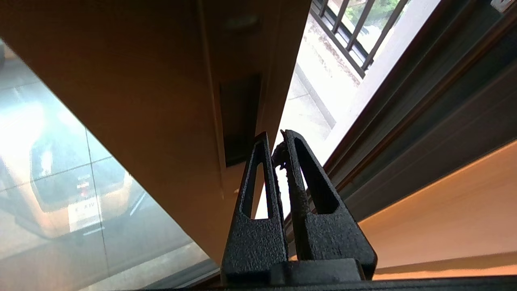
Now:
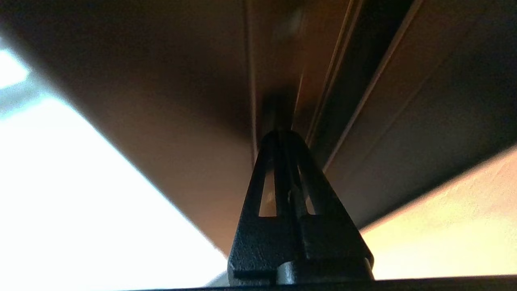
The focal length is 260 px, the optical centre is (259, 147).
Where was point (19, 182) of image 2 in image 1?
[57, 126]
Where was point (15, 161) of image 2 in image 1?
[56, 106]
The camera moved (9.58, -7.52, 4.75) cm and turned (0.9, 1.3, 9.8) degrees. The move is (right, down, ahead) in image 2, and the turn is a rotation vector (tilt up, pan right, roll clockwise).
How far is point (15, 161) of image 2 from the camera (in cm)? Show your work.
Same point in image 1: (56, 106)
Lens distortion: small
Corrected for the turn = (56, 106) rotated by (-0.9, -1.3, -9.8) degrees = (43, 146)
Shift in x = 43 - 15 = 28 px
Pixels from centre = 43 - 259 = -216 px
Depth = (focal length × move right - pixels from centre × move ahead) / shift = (260 × 9.58 - (-216) × 4.75) / 28 = (2490.8 - (-1026)) / 28 = 3516.8 / 28 = 125.6 cm
